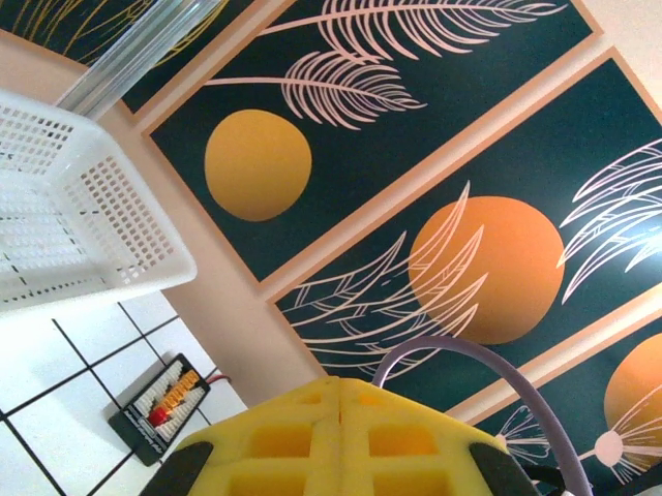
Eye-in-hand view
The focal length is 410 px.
Input: What's the distance from my viewpoint to the spot at pixel (534,257) (mm)? No need to be exact. Just the number.
Output: 610
Input: Which object lies further away from the lens, the spot at pixel (489,57) or the spot at pixel (418,435)?
Output: spot at pixel (489,57)
Input: What's the camera's distance to the spot at pixel (507,358) (mm)? No need to be exact. Just the number.
Output: 637
